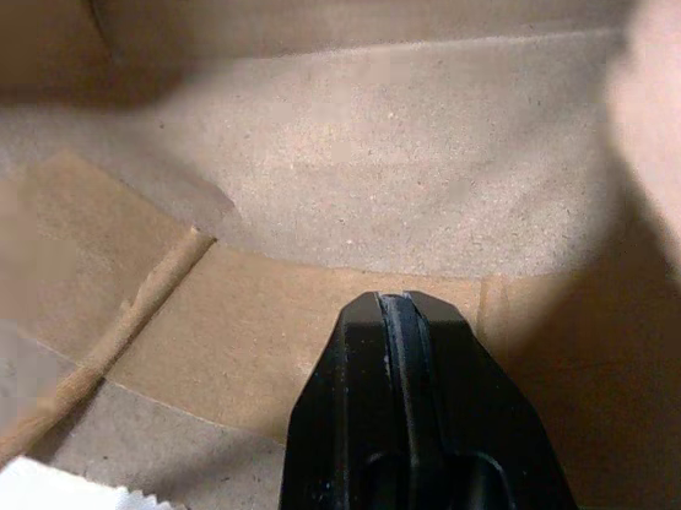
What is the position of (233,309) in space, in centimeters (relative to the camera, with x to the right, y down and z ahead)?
(-2.5, 1.3, 11.5)

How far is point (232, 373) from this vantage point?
0.10 metres

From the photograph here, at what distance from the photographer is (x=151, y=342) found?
108mm

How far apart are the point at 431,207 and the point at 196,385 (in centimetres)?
7.0

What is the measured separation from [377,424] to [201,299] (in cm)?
7.0

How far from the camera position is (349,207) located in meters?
0.13

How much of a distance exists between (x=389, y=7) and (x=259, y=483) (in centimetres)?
13.5

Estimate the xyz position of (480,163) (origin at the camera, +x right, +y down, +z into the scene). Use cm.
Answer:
(3.7, -2.4, 12.7)

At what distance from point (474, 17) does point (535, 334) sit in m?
0.10

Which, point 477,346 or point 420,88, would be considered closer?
point 477,346

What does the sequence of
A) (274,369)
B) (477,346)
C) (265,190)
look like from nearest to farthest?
(477,346), (274,369), (265,190)

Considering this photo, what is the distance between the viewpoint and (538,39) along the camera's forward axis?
0.14m

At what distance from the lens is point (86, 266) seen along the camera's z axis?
12.3 cm

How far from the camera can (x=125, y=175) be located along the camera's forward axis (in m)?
0.15

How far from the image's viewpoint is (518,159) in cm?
12.5

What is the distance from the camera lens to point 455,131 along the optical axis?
136mm

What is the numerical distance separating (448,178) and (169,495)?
97 millimetres

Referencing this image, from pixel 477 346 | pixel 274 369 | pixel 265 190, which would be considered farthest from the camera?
pixel 265 190

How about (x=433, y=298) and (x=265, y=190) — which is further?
(x=265, y=190)

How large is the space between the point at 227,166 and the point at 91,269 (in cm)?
4.9

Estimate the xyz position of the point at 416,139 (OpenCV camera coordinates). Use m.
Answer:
(0.022, -0.033, 0.138)

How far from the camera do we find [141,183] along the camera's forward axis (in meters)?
0.15

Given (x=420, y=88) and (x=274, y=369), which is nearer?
(x=274, y=369)
